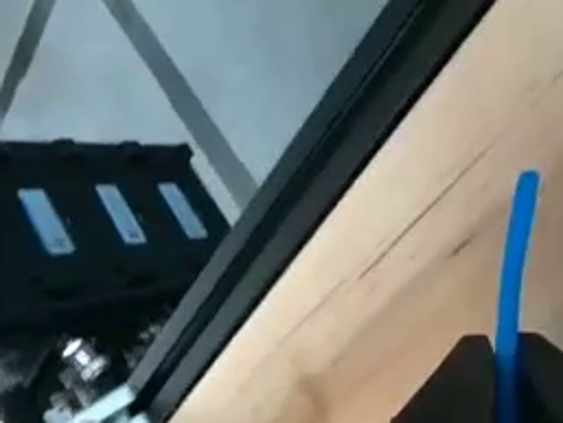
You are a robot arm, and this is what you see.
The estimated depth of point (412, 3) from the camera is 159mm.
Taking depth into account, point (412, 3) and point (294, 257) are 73mm apart.
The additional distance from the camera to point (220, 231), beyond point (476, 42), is 325mm.
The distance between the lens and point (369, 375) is 175mm.
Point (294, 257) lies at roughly 194mm from the camera.
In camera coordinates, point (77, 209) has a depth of 431mm.
